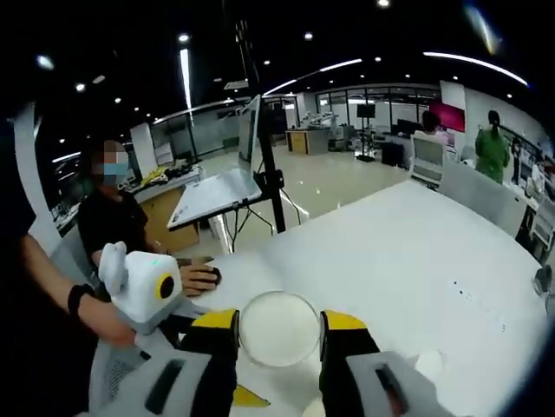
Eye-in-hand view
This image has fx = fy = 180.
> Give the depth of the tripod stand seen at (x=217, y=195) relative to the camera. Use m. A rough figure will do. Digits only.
0.52
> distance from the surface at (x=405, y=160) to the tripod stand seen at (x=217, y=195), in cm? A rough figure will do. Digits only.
402
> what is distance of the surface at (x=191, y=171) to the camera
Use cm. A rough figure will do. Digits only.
170
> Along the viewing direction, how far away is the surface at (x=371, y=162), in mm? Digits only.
3762
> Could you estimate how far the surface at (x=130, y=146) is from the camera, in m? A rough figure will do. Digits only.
3.78
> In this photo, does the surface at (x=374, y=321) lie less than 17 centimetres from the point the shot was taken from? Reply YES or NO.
NO
